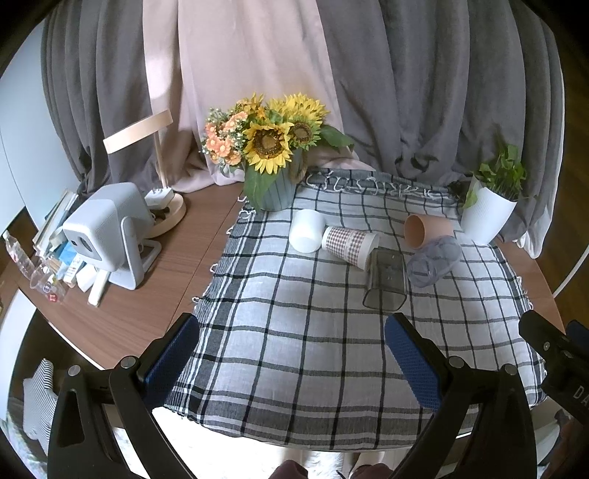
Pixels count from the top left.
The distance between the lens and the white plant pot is 402 millimetres.
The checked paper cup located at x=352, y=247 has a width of 57 millimetres.
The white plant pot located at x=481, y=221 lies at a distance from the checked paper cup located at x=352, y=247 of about 363 millimetres.
